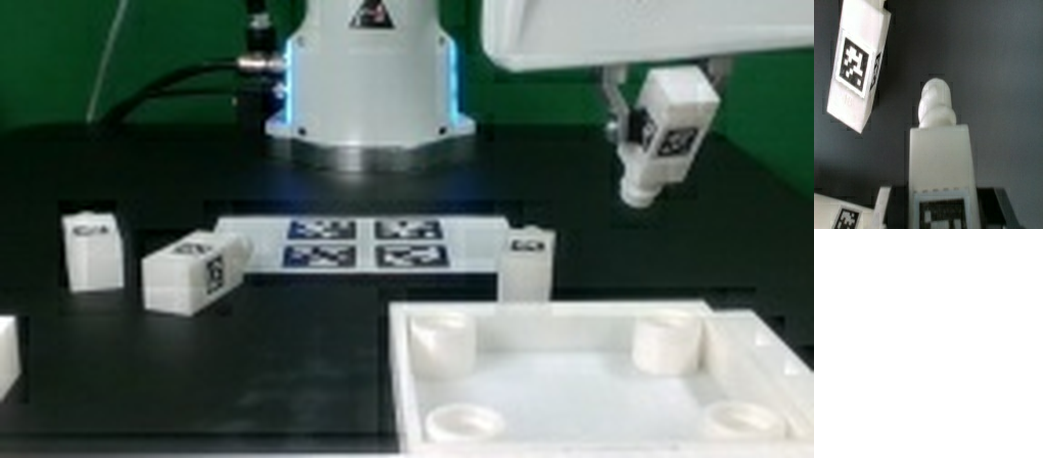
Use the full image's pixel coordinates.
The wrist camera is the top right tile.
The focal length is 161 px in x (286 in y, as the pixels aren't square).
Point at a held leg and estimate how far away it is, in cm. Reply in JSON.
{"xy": [942, 153], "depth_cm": 7.4}
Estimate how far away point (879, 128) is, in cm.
17.6
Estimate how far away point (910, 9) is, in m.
0.154
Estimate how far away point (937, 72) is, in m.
0.167
